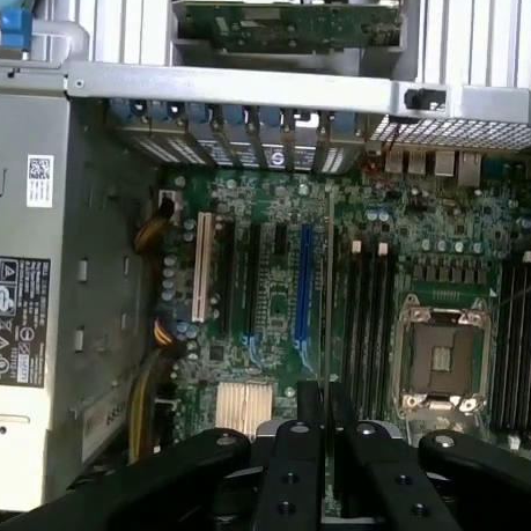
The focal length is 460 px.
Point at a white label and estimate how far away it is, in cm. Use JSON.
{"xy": [39, 175], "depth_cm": 22.3}
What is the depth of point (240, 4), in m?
0.307
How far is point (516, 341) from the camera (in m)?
0.365
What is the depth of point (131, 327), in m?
0.328
